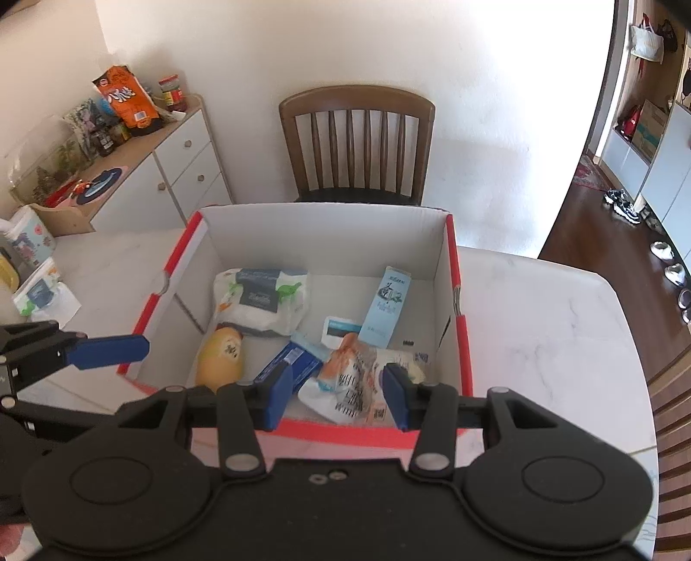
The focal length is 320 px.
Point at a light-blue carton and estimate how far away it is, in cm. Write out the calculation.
Location: (386, 307)
Edges: (371, 302), (400, 313)
Size in the image = sqrt((400 - 371)^2 + (313 - 302)^2) = 31 px
Real size ≈ 3.1 cm
Depth = focal length * real size / size in the image = 320 * 3.1 / 31 = 32.0 cm
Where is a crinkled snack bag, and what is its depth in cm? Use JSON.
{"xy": [358, 382], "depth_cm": 30.3}
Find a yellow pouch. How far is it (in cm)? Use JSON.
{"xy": [220, 358], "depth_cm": 29.7}
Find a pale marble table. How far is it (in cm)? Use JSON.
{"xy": [540, 311], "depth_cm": 35.3}
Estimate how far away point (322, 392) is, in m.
0.294
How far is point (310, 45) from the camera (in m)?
0.715
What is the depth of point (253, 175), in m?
1.134
